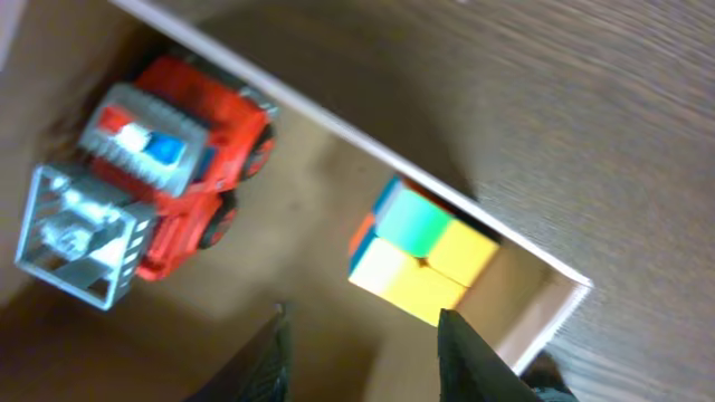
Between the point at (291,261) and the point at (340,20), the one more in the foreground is the point at (340,20).
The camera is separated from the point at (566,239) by 215 millimeters.
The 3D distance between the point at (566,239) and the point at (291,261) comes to 166 millimeters.
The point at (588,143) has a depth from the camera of 203 millimeters.
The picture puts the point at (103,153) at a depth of 135 millimeters.
